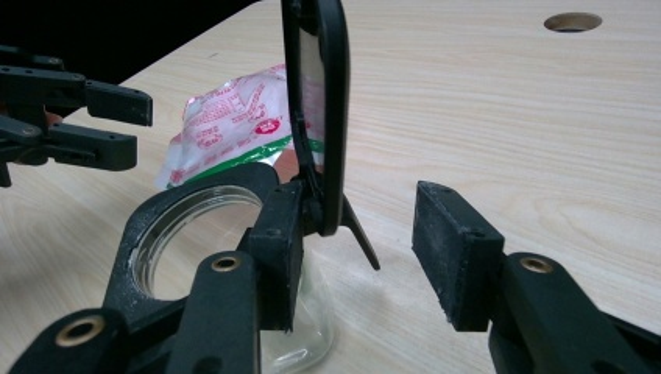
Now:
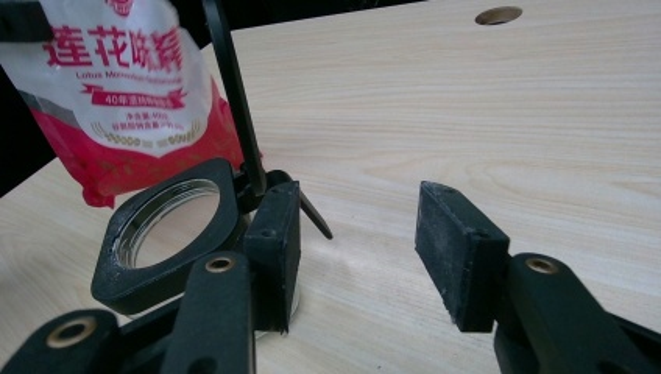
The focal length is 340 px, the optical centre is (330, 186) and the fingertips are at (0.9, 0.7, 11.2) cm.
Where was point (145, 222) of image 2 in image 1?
[166, 229]
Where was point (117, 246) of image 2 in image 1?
[134, 260]
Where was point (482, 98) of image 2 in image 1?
[553, 119]
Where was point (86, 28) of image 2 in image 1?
out of view
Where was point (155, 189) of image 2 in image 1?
[183, 191]
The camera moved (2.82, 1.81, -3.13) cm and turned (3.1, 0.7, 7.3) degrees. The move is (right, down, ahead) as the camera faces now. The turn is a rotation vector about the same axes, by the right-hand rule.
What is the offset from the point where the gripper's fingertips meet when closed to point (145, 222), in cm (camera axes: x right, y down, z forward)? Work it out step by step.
Match in image 1: (166, 229)
Lens distortion: small
Corrected for the turn = (166, 229) rotated by (-3.1, -0.7, -7.3) degrees = (167, 269)
Parallax in y = 269 - 222 = 47 px
Pixels from centre = 269 - 186 = 83 px
Depth = (focal length * move down - pixels from centre * move ahead) / parallax = (340 * 1.81 - 83 * (-3.13)) / 47 = (615.4 - (-259.79)) / 47 = 875.19 / 47 = 18.6 cm
Right of the camera = (x - centre x) * depth / focal length = (145 - 330) * 18.6 / 340 = -10.1 cm
Down from the camera = (y - centre y) * depth / focal length = (222 - 186) * 18.6 / 340 = 2.0 cm
From the fingertips = (right, down, depth) - fingertips = (-10.1, 2.0, 18.6) - (0.9, 0.7, 11.2) = (-11.0, 1.3, 7.4) cm
Between the fingers? no
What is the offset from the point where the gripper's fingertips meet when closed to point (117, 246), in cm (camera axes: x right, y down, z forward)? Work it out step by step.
Match in image 1: (134, 260)
Lens distortion: small
Corrected for the turn = (134, 260) rotated by (-3.1, -0.7, -7.3) degrees = (138, 305)
Parallax in y = 305 - 246 = 59 px
Pixels from centre = 305 - 186 = 119 px
Depth = (focal length * move down - pixels from centre * move ahead) / parallax = (340 * 1.81 - 119 * (-3.13)) / 59 = (615.4 - (-372.47)) / 59 = 987.87 / 59 = 16.7 cm
Right of the camera = (x - centre x) * depth / focal length = (117 - 330) * 16.7 / 340 = -10.5 cm
Down from the camera = (y - centre y) * depth / focal length = (246 - 186) * 16.7 / 340 = 2.9 cm
From the fingertips = (right, down, depth) - fingertips = (-10.5, 2.9, 16.7) - (0.9, 0.7, 11.2) = (-11.4, 2.2, 5.5) cm
Between the fingers? no
